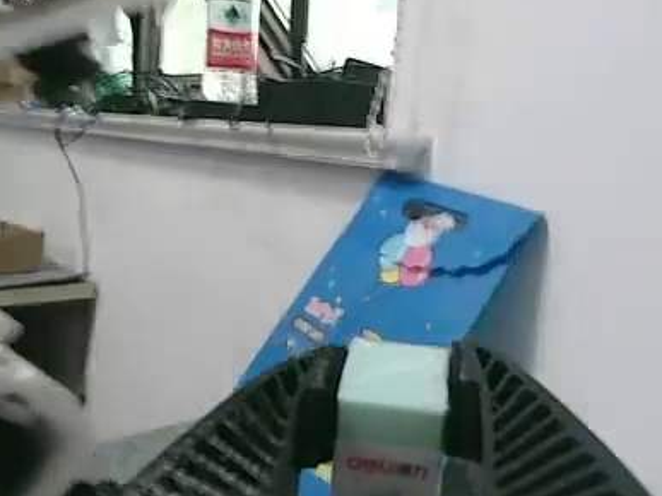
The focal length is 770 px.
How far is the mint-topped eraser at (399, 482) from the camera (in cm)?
11.9
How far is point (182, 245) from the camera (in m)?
0.98
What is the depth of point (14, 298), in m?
1.12
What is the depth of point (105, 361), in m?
1.13
